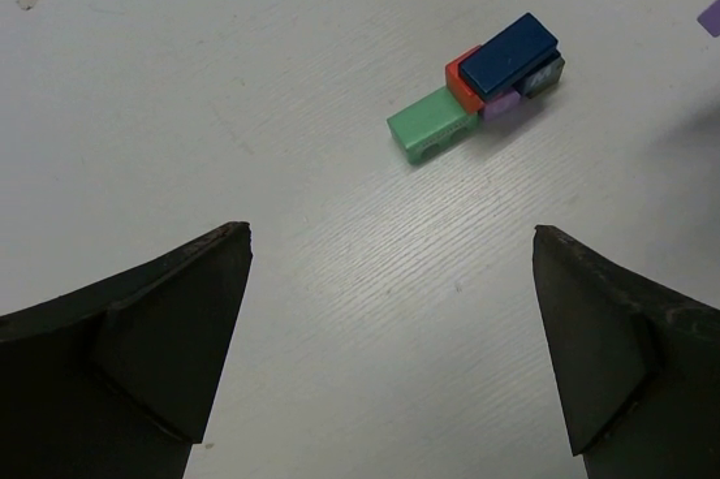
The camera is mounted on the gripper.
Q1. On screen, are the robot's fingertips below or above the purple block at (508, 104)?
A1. Below

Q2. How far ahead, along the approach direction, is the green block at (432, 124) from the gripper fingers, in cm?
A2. Roughly 18.0 cm

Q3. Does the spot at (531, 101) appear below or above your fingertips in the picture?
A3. Above

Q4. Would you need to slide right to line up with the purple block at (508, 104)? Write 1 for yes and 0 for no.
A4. 1

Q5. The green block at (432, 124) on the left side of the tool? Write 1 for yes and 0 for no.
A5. 0

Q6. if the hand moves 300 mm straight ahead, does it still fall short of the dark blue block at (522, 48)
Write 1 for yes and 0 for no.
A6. 0

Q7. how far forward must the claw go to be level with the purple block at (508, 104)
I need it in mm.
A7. Roughly 201 mm

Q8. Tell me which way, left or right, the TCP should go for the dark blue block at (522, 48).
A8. Right

